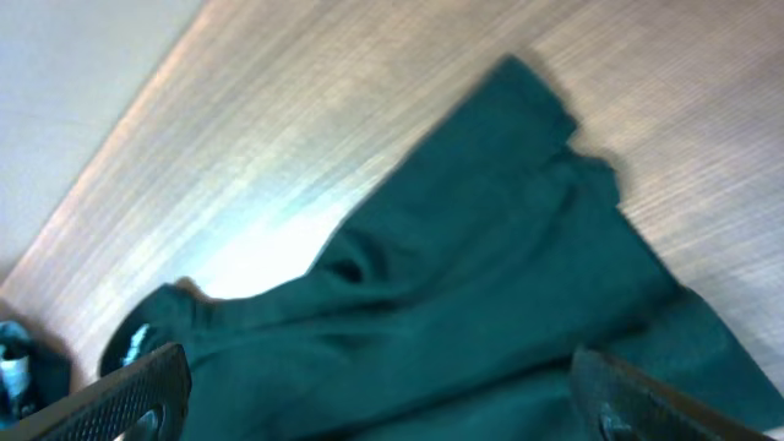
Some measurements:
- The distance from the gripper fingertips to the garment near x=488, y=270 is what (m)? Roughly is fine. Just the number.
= 0.19
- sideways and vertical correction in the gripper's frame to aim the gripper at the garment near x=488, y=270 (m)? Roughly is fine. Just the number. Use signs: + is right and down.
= (0.07, 0.07)
